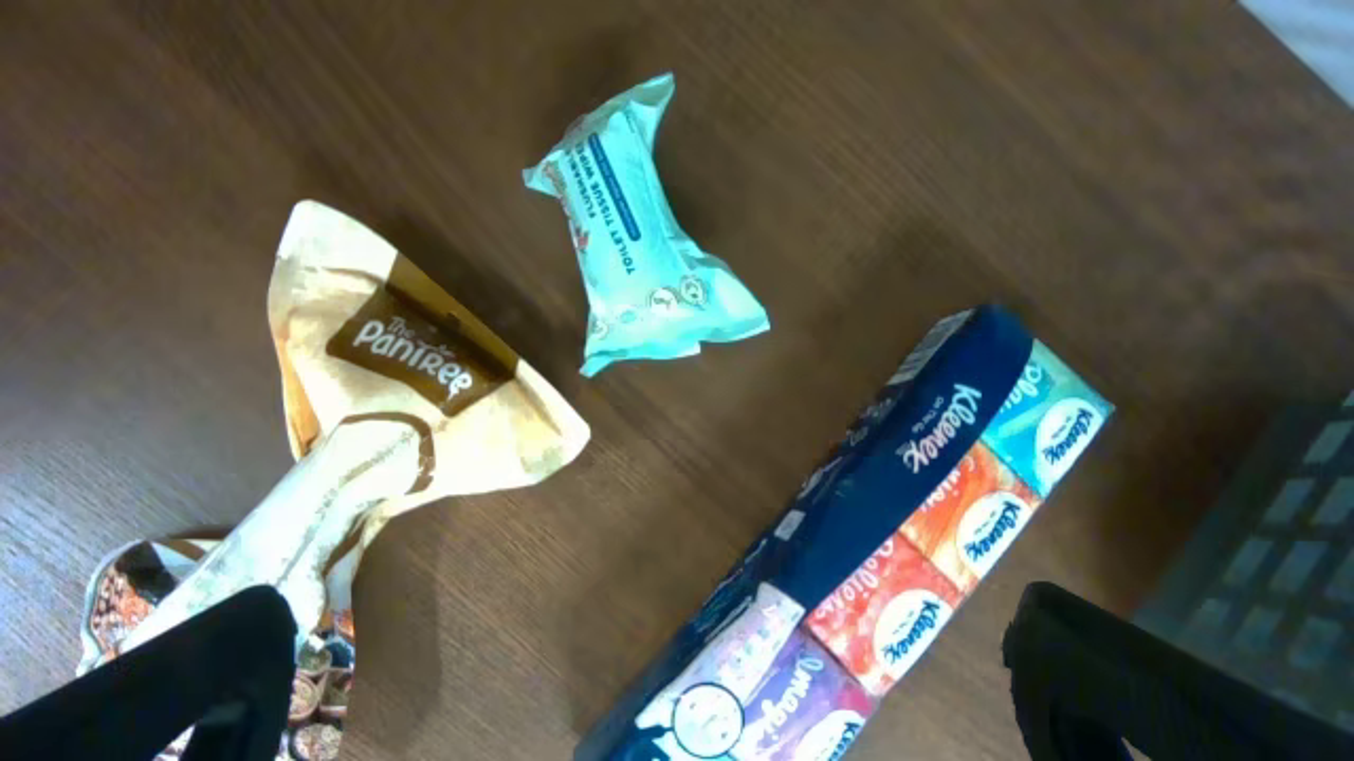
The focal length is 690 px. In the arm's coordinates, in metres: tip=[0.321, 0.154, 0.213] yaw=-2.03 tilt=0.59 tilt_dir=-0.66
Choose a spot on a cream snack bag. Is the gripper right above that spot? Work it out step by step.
Cream snack bag: pixel (392, 402)
Going straight down, the gripper lands at: (609, 512)
Error right in the image ≈ -0.086 m
Error up in the image ≈ 0.046 m
Image right, in the arm's axes = (cos(yaw), sin(yaw)) = (cos(-2.03), sin(-2.03)) = (-0.443, -0.896)
Image up, in the arm's axes = (-sin(yaw), cos(yaw)) = (0.896, -0.443)
Move = error right × image right + error up × image up = -0.086 × (-0.443, -0.896) + 0.046 × (0.896, -0.443) = (0.079, 0.057) m
Goal = tip + move = (0.321, 0.154) + (0.079, 0.057) = (0.400, 0.211) m
Length of the move = √(0.079² + 0.057²) = 0.097 m
Lined up (within 0.02 m)? 0.097 ≥ 0.02, so no
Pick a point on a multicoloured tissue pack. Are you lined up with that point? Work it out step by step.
Multicoloured tissue pack: pixel (889, 571)
Going straight down, the gripper lands at: (609, 512)
Error right in the image ≈ 0.110 m
Error up in the image ≈ -0.019 m
Image right, in the arm's axes = (cos(yaw), sin(yaw)) = (cos(-2.03), sin(-2.03)) = (-0.443, -0.896)
Image up, in the arm's axes = (-sin(yaw), cos(yaw)) = (0.896, -0.443)
Move = error right × image right + error up × image up = 0.110 × (-0.443, -0.896) + (-0.019) × (0.896, -0.443) = (-0.066, -0.090) m
Goal = tip + move = (0.321, 0.154) + (-0.066, -0.090) = (0.255, 0.064) m
Length of the move = √((-0.066)² + (-0.090)²) = 0.112 m
Lined up (within 0.02 m)? 0.112 ≥ 0.02, so no
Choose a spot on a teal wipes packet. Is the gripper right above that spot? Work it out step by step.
Teal wipes packet: pixel (642, 223)
Going straight down, the gripper lands at: (609, 512)
Error right in the image ≈ 0.009 m
Error up in the image ≈ 0.121 m
Image right, in the arm's axes = (cos(yaw), sin(yaw)) = (cos(-2.03), sin(-2.03)) = (-0.443, -0.896)
Image up, in the arm's axes = (-sin(yaw), cos(yaw)) = (0.896, -0.443)
Move = error right × image right + error up × image up = 0.009 × (-0.443, -0.896) + 0.121 × (0.896, -0.443) = (0.104, -0.062) m
Goal = tip + move = (0.321, 0.154) + (0.104, -0.062) = (0.425, 0.092) m
Length of the move = √(0.104² + (-0.062)²) = 0.121 m
Lined up (within 0.02 m)? 0.121 ≥ 0.02, so no
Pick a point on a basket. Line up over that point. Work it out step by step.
Basket: pixel (1270, 571)
Going straight down, the gripper lands at: (609, 512)
Error right in the image ≈ 0.318 m
Error up in the image ≈ -0.028 m
Image right, in the arm's axes = (cos(yaw), sin(yaw)) = (cos(-2.03), sin(-2.03)) = (-0.443, -0.896)
Image up, in the arm's axes = (-sin(yaw), cos(yaw)) = (0.896, -0.443)
Move = error right × image right + error up × image up = 0.318 × (-0.443, -0.896) + (-0.028) × (0.896, -0.443) = (-0.166, -0.273) m
Goal = tip + move = (0.321, 0.154) + (-0.166, -0.273) = (0.155, -0.119) m
Length of the move = √((-0.166)² + (-0.273)²) = 0.320 m
Lined up to begin with (within 0.02 m)? 0.320 ≥ 0.02, so no
